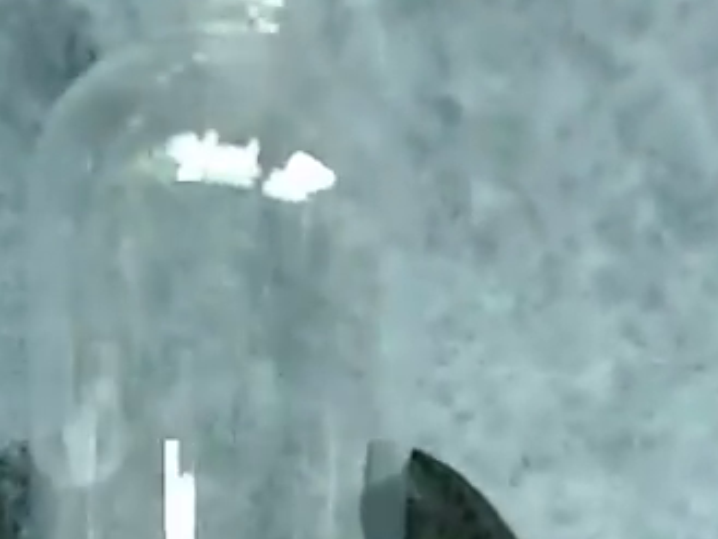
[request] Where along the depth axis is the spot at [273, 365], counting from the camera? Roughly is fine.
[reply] 116 millimeters
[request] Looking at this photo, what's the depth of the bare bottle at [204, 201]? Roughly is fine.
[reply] 111 millimeters
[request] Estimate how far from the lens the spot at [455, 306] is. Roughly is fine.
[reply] 127 millimeters
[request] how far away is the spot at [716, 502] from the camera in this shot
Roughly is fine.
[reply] 137 millimeters
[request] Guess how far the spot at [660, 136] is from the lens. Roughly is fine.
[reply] 125 millimeters
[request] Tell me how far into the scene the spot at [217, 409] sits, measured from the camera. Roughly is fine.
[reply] 116 millimeters
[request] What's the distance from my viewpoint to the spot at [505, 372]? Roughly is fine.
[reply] 130 millimeters
